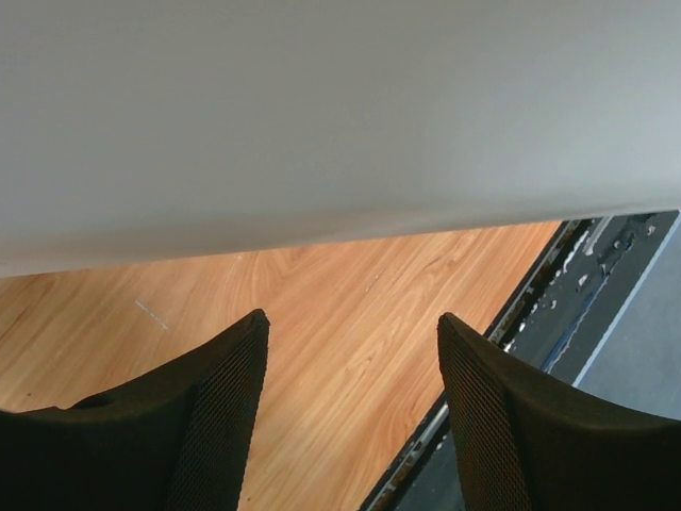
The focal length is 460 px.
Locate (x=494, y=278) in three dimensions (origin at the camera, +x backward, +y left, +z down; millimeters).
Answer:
(-350, -118, 18)

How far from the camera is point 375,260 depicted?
28.6cm

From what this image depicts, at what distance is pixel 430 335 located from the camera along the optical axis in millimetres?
327

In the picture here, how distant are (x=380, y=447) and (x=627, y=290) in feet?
1.025

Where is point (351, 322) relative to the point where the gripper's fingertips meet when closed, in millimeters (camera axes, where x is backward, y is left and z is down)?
(-138, -4, 22)

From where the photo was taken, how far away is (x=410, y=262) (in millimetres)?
301

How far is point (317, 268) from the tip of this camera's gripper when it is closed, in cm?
11.8

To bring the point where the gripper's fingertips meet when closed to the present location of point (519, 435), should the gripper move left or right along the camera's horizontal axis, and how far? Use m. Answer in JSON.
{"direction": "right", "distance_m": 0.025}

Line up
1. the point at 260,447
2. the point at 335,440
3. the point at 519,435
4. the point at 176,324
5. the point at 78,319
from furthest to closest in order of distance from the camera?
1. the point at 335,440
2. the point at 260,447
3. the point at 176,324
4. the point at 78,319
5. the point at 519,435

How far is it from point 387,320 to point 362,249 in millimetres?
55

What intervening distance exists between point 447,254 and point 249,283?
14.2 centimetres

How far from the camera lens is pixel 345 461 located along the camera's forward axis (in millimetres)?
311

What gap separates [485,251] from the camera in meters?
0.338

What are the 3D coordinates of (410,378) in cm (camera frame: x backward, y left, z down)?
(-32.6, -5.0, 8.8)

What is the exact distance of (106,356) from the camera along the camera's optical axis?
21.6cm

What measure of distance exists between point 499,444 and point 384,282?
213 millimetres

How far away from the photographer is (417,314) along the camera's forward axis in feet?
1.034

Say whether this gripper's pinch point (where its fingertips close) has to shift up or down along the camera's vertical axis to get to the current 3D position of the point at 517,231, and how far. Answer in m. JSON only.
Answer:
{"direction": "up", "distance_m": 0.039}

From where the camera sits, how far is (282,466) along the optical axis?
285mm

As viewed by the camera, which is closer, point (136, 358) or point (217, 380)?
point (217, 380)

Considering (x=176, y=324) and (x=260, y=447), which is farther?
(x=260, y=447)

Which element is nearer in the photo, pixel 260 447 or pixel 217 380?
pixel 217 380

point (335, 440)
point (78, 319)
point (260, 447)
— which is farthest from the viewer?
point (335, 440)

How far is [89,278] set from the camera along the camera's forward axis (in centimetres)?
20.5

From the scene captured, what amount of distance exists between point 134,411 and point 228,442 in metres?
0.038

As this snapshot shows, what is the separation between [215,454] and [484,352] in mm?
62

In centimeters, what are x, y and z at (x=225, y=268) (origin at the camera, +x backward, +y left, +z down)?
(-23.7, 5.9, 0.7)
